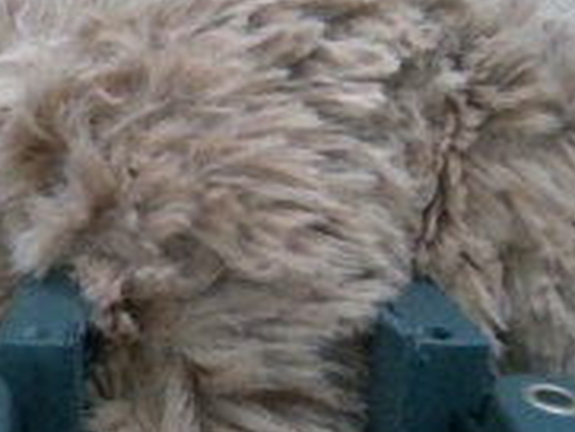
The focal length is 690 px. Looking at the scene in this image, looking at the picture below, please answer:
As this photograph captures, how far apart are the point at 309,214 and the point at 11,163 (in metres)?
0.04

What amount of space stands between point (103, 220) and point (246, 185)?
0.058ft

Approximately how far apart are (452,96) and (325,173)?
0.86 inches

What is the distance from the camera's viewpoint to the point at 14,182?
3.23 inches

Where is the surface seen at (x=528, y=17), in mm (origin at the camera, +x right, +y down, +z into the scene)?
(32, -27, 102)

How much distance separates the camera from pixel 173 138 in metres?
0.08

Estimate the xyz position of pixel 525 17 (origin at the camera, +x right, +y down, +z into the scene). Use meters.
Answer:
(0.031, -0.027, 0.101)

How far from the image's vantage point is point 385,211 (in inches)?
3.48

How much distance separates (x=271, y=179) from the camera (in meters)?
0.08

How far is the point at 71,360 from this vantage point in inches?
2.69

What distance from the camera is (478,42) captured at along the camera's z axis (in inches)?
3.85

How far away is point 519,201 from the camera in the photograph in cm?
9.3

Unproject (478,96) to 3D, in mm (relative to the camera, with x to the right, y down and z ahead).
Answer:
(24, -15, 96)

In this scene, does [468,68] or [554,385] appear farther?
[468,68]

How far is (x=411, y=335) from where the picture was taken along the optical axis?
0.08 meters

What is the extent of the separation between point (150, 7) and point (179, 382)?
1.88 inches

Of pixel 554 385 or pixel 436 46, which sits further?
pixel 436 46

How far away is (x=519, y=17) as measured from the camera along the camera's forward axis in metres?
0.10

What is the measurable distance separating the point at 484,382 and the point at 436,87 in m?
0.04
